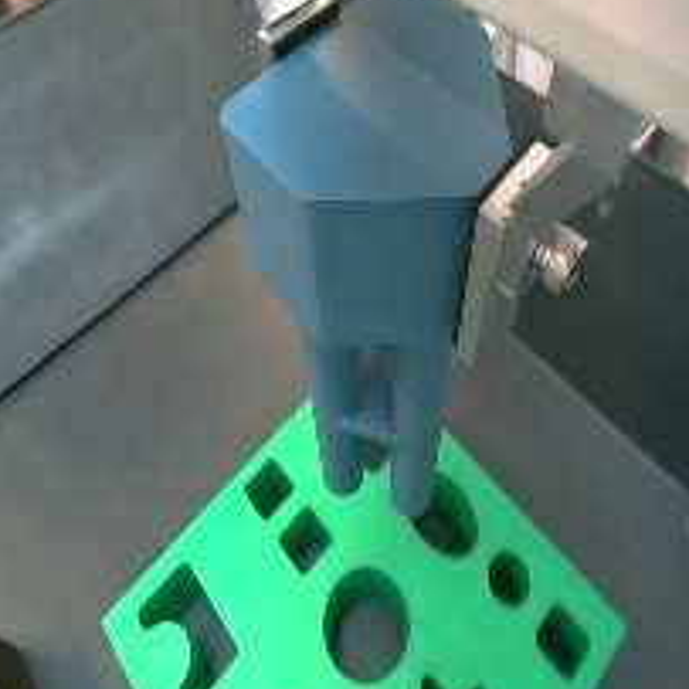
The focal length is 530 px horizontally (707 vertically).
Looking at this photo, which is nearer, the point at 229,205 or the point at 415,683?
the point at 415,683

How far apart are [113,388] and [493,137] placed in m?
0.43

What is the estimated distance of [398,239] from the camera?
0.413 feet

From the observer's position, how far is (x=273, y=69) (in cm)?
14.2

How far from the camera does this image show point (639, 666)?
0.34 m

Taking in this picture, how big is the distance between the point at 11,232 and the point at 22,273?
0.093ft

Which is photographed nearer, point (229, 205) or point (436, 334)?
point (436, 334)

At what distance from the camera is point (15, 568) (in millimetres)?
404

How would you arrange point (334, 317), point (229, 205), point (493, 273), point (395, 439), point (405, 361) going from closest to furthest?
point (493, 273) → point (334, 317) → point (405, 361) → point (395, 439) → point (229, 205)

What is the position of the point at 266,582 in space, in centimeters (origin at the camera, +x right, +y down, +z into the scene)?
(-4.9, 11.3, 33.5)

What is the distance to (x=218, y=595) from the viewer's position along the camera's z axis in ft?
1.09

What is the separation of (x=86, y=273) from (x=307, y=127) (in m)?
0.44

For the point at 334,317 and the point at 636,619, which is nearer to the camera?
the point at 334,317

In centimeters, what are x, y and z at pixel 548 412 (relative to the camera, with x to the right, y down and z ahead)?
(16.8, 4.2, 43.0)

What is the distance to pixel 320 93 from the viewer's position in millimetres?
136

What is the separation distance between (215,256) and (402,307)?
0.43 metres

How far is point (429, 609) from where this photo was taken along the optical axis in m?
0.32

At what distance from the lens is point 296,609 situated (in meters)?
0.33

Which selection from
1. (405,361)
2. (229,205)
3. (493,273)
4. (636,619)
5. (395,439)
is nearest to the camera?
(493,273)

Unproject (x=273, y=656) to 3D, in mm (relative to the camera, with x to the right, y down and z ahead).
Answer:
(-42, 140, 314)

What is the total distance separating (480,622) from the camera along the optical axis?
31.3 centimetres

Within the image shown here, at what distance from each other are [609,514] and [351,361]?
0.981 feet
